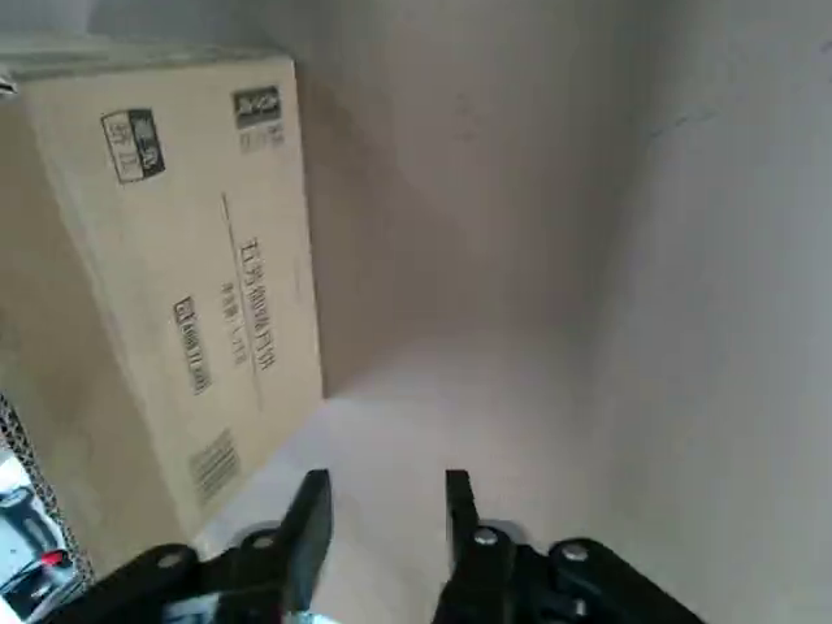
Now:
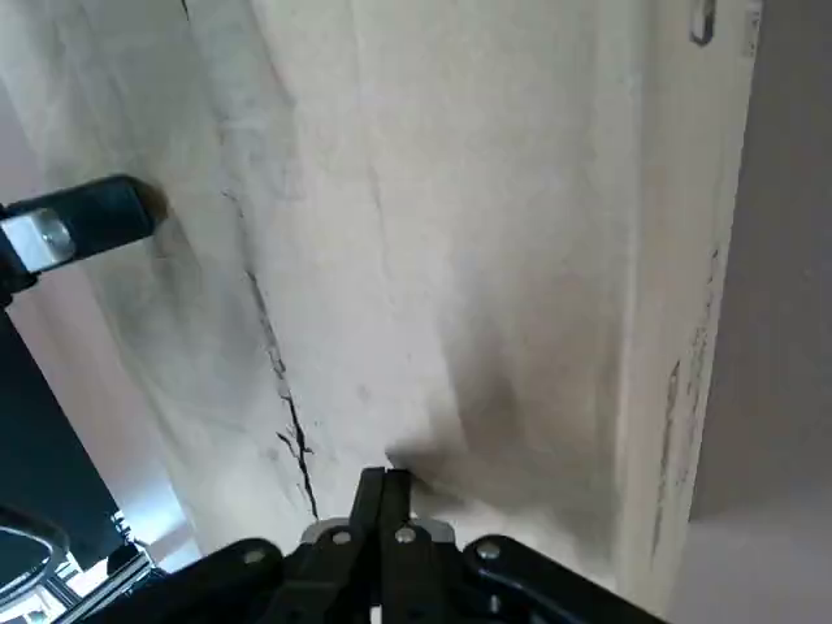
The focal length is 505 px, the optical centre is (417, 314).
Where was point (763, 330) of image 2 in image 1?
[332, 286]
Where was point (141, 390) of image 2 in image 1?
out of view
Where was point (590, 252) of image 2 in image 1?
[89, 257]
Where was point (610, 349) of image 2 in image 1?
[106, 290]
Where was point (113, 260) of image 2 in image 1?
out of view
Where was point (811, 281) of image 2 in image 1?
[344, 261]
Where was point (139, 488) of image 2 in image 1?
out of view
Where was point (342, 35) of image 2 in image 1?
out of view
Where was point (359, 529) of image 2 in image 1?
on the gripper
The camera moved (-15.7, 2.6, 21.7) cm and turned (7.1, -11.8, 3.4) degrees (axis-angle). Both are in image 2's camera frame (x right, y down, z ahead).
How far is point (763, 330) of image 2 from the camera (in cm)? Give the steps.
Same point in image 1: (332, 286)
Lens distortion: small
With the camera's turn undone = (332, 286) rotated by (-7.1, 11.8, -3.4) degrees = (437, 351)
Shift in x = 437 - 763 = -326 px
Pixels from centre = 437 - 417 = 20 px
Depth = (focal length * move right - pixels from centre * move ahead) / shift = (505 * (-15.7) - 20 * 21.7) / (-326) = (-7928.5 - 434) / (-326) = -8362.5 / (-326) = 25.7 cm
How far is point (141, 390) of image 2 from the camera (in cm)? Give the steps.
Same point in image 1: out of view, so can't triangulate
Depth by eye ≈ 25.1 cm
